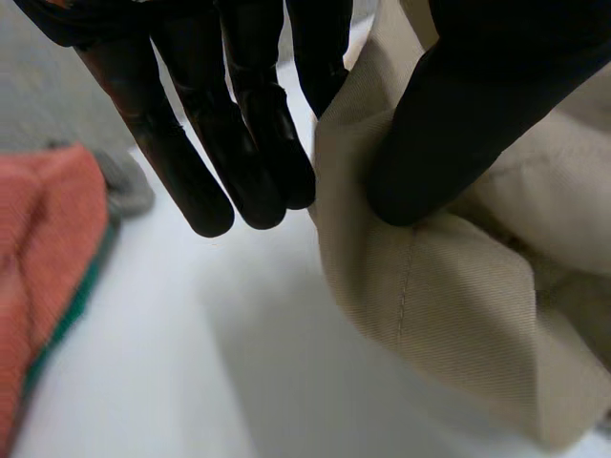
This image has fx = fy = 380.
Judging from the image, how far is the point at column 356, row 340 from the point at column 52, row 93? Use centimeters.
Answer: Approximately 53.8 cm
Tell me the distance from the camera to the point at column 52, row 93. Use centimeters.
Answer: Approximately 50.6 cm
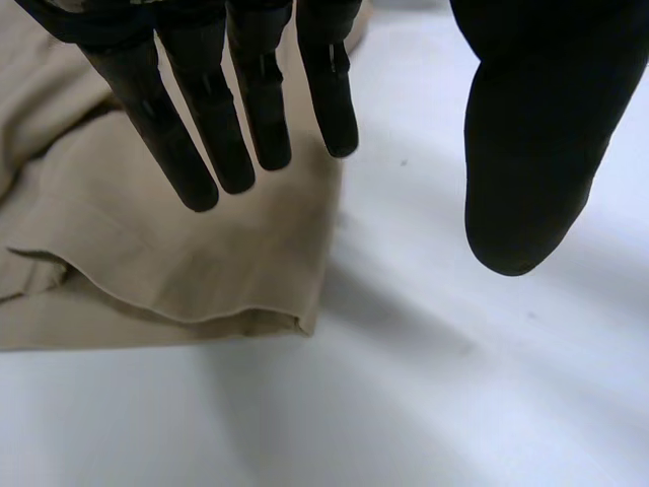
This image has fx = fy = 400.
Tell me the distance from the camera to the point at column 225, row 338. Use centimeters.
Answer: Approximately 21.1 cm
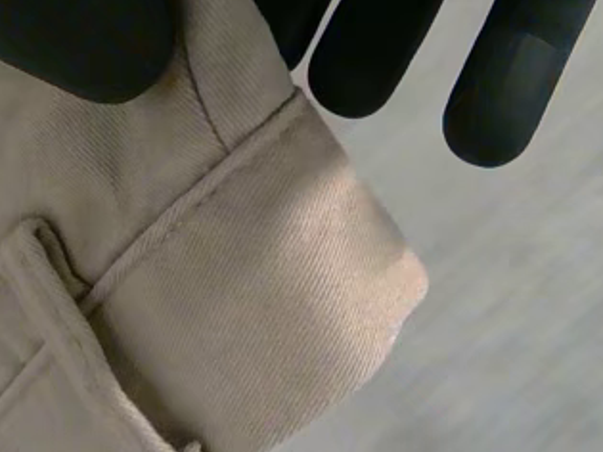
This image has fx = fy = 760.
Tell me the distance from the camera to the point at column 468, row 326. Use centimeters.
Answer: Approximately 50.5 cm
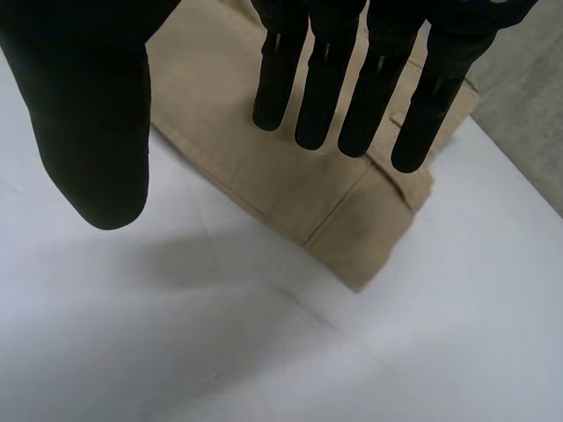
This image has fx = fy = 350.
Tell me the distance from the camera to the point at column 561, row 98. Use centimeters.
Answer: Approximately 48.5 cm
